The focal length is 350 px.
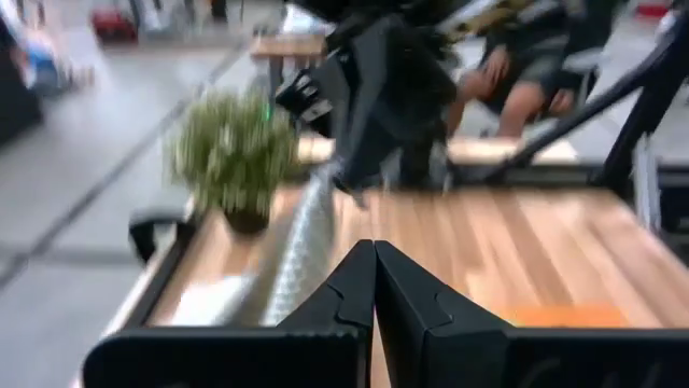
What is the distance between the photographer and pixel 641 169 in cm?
58.5

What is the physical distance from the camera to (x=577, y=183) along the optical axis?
0.651 meters

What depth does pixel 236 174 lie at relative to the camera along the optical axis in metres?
0.433

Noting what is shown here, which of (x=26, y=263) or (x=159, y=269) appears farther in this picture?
(x=26, y=263)

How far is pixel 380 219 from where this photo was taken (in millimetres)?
583

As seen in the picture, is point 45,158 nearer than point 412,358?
No

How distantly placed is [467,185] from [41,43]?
14.495ft

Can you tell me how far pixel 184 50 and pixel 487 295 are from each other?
503.5cm

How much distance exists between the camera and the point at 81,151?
2.446m

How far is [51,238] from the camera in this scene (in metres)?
1.745

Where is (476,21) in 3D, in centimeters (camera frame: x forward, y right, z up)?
(20.8, 7.8, 10.6)

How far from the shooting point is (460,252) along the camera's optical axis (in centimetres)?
52.1

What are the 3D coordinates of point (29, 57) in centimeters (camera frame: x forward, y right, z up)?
(314.7, -289.0, 127.0)

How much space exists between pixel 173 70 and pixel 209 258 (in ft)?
13.197

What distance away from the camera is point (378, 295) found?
89mm

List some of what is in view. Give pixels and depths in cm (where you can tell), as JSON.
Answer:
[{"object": "grey towel", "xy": [299, 243]}, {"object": "potted plant", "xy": [233, 151], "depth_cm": 42.6}]

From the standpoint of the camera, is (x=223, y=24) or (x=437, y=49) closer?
(x=437, y=49)

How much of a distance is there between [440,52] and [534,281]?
0.391 m
